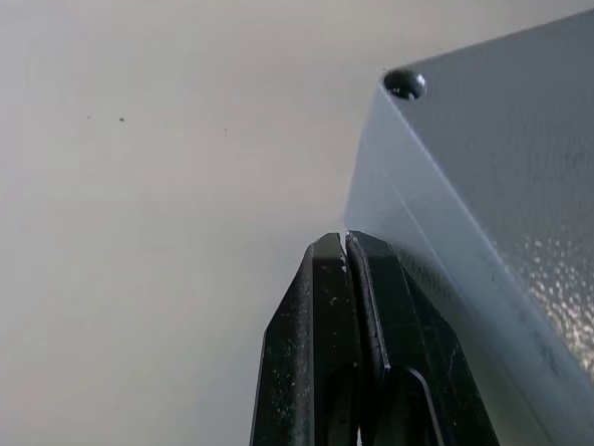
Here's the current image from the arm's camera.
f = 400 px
[request] What's the distance to the point at (489, 181) from the camera position? Reply in plain English.
[reply] From where the picture was taken, the point at (489, 181) is about 6.5 centimeters away.
[request] For the log: distance between the point at (545, 102) and the point at (586, 217)? Reply in plain English.
[reply] Measured point to point, the point at (545, 102) and the point at (586, 217) are 2.4 centimeters apart.
[request] Can you estimate how far the point at (431, 243) is from the point at (373, 308)? Reply in plain English.
[reply] The straight-line distance between the point at (373, 308) and the point at (431, 243) is 1.8 centimeters.
[request] Give the depth of the point at (545, 102) relative to the camera. Reply in plain English.
[reply] Measured from the camera, the point at (545, 102) is 7.2 centimeters away.
